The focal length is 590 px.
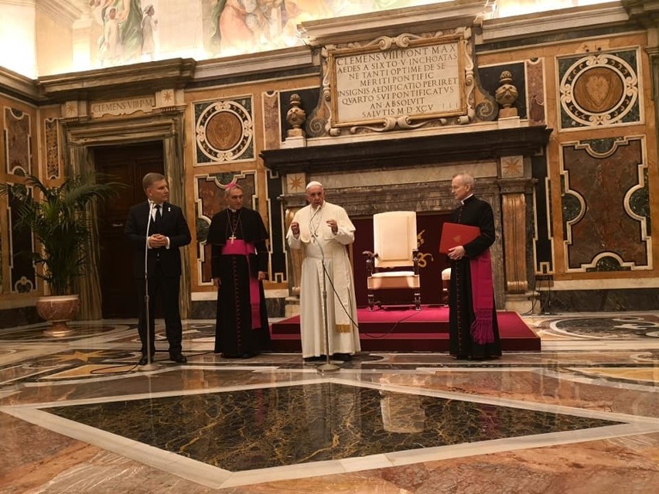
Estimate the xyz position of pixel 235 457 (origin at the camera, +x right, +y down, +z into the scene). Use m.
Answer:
(-0.38, 0.85, 2.39)

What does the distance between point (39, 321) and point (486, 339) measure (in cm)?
737

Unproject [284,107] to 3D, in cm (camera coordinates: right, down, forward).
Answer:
(-65, -201, 848)

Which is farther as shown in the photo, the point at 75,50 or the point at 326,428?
the point at 75,50

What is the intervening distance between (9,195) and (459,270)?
7065 millimetres

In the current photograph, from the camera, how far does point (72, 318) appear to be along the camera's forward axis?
25.5ft

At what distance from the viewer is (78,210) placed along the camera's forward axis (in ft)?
27.7

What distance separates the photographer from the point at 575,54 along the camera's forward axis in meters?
7.55

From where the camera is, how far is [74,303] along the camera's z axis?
771cm

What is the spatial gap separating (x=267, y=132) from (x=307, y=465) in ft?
22.3

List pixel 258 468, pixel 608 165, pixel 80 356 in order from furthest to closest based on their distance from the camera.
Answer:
1. pixel 608 165
2. pixel 80 356
3. pixel 258 468

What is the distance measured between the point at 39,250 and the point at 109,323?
1.69 meters

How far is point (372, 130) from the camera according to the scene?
8.12 meters

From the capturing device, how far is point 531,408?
116 inches

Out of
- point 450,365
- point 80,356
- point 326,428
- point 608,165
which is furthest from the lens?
point 608,165

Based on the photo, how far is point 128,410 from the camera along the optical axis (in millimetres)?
3258

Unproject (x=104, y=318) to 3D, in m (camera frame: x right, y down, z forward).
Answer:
(-3.62, 1.14, 9.48)

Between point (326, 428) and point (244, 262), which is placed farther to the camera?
point (244, 262)

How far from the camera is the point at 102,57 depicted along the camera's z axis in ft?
30.8

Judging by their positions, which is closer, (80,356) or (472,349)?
(472,349)

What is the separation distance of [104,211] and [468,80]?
19.3 feet

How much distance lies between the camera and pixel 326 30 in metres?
8.16

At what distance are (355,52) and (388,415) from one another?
20.8ft
